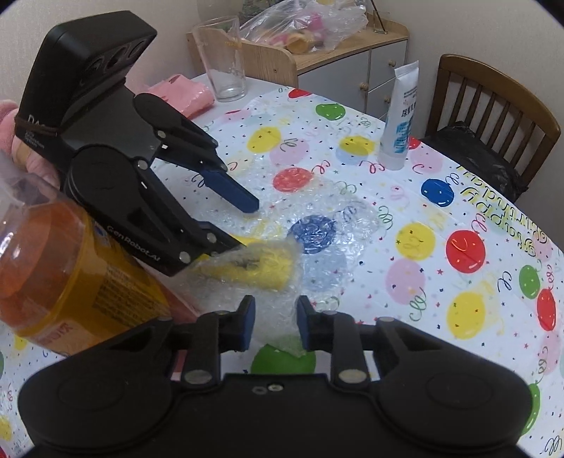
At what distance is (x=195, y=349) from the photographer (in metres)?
0.070

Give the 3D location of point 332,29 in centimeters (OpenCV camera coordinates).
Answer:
(11.9, -45.1, 41.5)

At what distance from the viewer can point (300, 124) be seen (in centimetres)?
32.5

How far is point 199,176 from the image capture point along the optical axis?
11.56 inches

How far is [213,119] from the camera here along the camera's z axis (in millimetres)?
362

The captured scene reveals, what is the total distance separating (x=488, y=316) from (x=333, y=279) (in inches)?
5.86

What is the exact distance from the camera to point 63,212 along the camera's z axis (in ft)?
0.249

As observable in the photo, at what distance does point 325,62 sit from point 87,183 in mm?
490

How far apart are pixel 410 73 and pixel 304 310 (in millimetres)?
222

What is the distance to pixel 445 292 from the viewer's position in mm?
186

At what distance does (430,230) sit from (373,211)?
6.0 cm

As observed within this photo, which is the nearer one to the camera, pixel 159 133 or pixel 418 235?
pixel 159 133

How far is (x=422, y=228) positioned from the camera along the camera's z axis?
223mm

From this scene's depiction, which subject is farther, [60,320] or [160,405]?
[60,320]

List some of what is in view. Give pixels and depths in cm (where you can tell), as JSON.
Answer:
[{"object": "orange jar", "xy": [71, 275], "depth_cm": 7.1}, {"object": "pink bag", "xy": [183, 94], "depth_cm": 36.9}, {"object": "yellow block", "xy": [275, 264]}, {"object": "glass", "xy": [225, 59]}, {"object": "bubble wrap", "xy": [352, 225], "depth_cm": 23.3}]

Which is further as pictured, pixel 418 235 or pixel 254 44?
pixel 254 44

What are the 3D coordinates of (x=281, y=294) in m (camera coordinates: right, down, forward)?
(0.004, 0.042, 0.201)

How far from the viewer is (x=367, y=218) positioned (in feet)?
0.773
